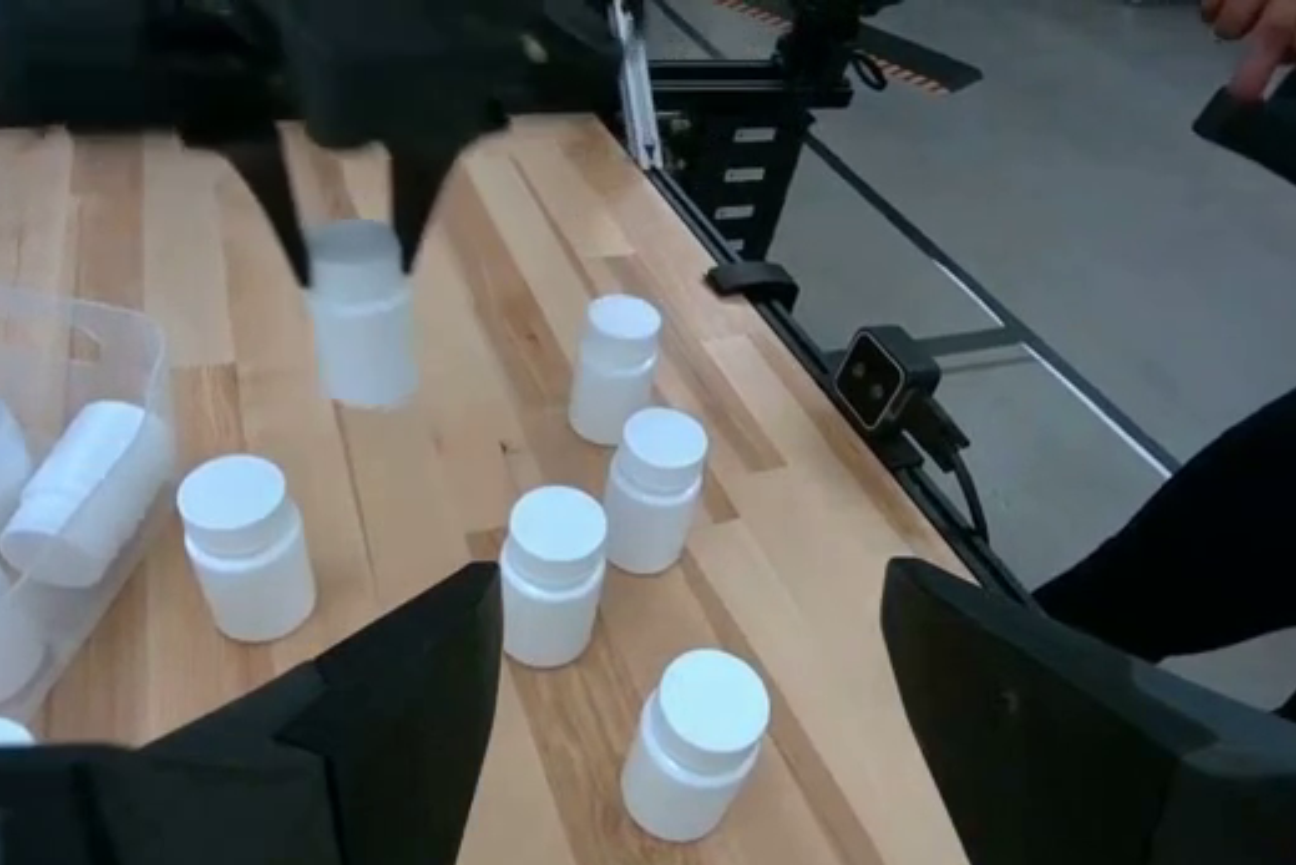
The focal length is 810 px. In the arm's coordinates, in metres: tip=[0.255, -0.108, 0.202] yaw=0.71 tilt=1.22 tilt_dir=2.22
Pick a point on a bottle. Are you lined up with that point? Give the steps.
Bottle: pixel (238, 509)
Spot straight below the gripper: below the image
Offset right in the image ~ -0.127 m
Offset up in the image ~ 0.129 m
Image right, in the arm's axes = (cos(yaw), sin(yaw)) = (cos(0.71), sin(0.71)) = (0.758, 0.652)
Image up, in the arm's axes = (-sin(yaw), cos(yaw)) = (-0.652, 0.758)
Move = offset right * image right + offset up * image up = -0.127 * (0.758, 0.652) + 0.129 * (-0.652, 0.758) = (-0.180, 0.015) m
New position = tip + move = (0.255, -0.108) + (-0.180, 0.015) = (0.075, -0.093) m
Length of the move = sqrt((-0.180)**2 + 0.015**2) = 0.181 m
Lined up (within 0.02 m)? 0.181 >= 0.02, so no
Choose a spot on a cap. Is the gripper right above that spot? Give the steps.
Cap: pixel (664, 447)
Spot straight below the gripper: below the image
Offset right in the image ~ 0.024 m
Offset up in the image ~ 0.184 m
Image right, in the arm's axes = (cos(yaw), sin(yaw)) = (cos(0.71), sin(0.71)) = (0.758, 0.652)
Image up, in the arm's axes = (-sin(yaw), cos(yaw)) = (-0.652, 0.758)
Move = offset right * image right + offset up * image up = 0.024 * (0.758, 0.652) + 0.184 * (-0.652, 0.758) = (-0.102, 0.155) m
New position = tip + move = (0.255, -0.108) + (-0.102, 0.155) = (0.153, 0.047) m
Length of the move = sqrt((-0.102)**2 + 0.155**2) = 0.186 m
Lined up (within 0.02 m)? 0.186 >= 0.02, so no
